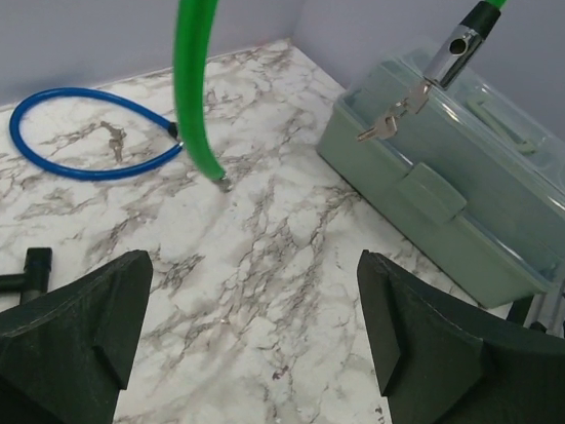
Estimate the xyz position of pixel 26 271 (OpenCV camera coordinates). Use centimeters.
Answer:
(-26.2, 6.1, 40.1)

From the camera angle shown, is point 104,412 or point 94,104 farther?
point 94,104

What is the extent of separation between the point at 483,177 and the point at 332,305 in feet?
0.909

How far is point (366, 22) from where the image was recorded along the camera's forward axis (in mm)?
856

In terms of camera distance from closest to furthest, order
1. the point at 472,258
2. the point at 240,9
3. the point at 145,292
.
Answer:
1. the point at 145,292
2. the point at 472,258
3. the point at 240,9

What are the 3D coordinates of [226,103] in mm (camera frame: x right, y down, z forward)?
(-102, -196, 721)

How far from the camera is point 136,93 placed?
0.648 metres

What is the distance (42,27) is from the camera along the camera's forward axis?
0.504m

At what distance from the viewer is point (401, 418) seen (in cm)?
10.4

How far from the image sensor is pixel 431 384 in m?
0.085

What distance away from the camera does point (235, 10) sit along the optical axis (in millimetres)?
752

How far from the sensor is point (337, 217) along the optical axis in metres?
0.657

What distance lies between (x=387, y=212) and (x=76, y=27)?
0.543m

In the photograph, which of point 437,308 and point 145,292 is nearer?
point 437,308

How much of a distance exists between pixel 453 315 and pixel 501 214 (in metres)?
0.557

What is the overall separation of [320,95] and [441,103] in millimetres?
337

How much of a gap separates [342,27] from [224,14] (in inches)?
11.43

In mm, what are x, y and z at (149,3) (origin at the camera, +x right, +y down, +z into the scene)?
(-202, -316, 599)

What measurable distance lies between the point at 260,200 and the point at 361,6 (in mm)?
518

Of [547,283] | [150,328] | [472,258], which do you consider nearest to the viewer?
[150,328]

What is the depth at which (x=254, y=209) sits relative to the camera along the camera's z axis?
59.8cm

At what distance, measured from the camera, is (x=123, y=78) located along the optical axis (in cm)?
65.8

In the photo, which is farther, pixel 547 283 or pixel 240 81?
pixel 240 81
